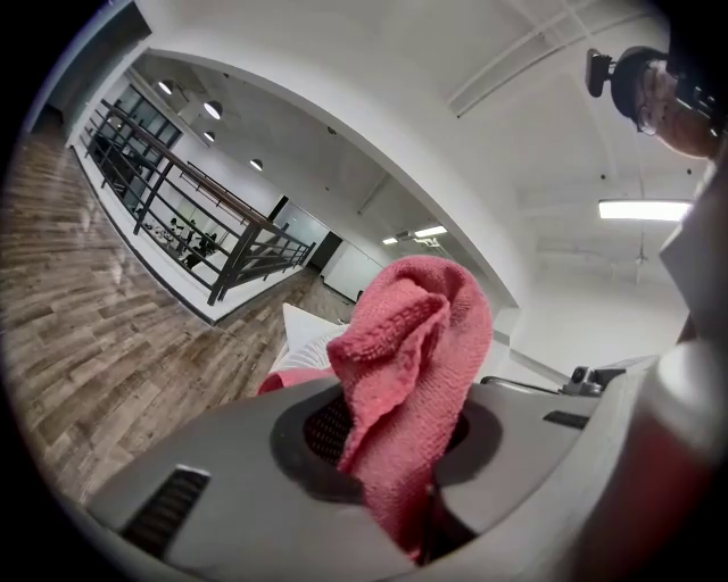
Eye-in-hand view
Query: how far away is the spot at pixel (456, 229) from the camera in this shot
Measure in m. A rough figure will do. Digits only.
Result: 1.8
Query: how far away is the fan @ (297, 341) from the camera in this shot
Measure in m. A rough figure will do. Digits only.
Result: 0.6
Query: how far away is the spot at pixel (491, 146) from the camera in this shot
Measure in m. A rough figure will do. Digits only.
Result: 1.6
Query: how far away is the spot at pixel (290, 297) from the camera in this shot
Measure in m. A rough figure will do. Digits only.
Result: 3.0
